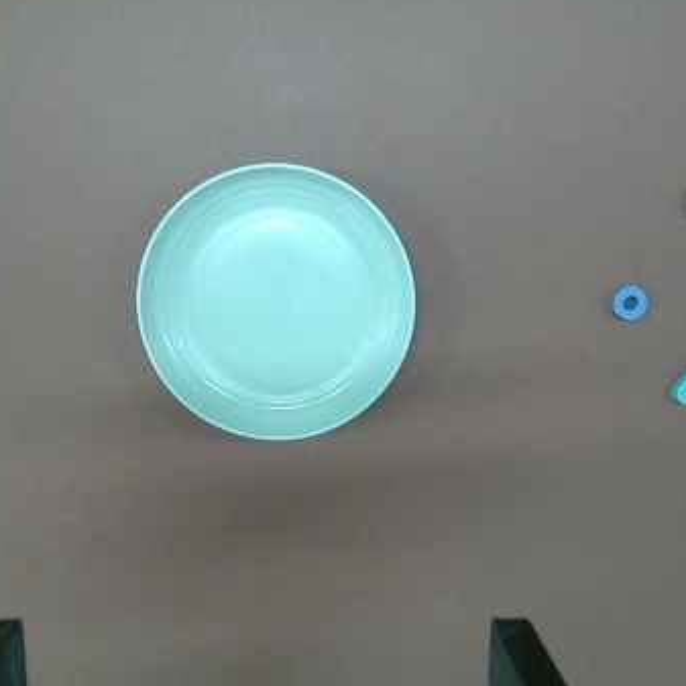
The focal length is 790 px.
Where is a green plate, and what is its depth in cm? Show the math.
Pixel: (273, 288)
Edges: (137, 301), (414, 301)
Size in the image = 414 - 137 = 277 px
True size ≈ 19.6 cm
Distance from the camera = focal length × true size / size in the image = 790 × 19.6 / 277 = 55.9 cm
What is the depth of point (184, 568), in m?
0.62
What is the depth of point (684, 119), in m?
0.56
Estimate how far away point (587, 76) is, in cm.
55.7
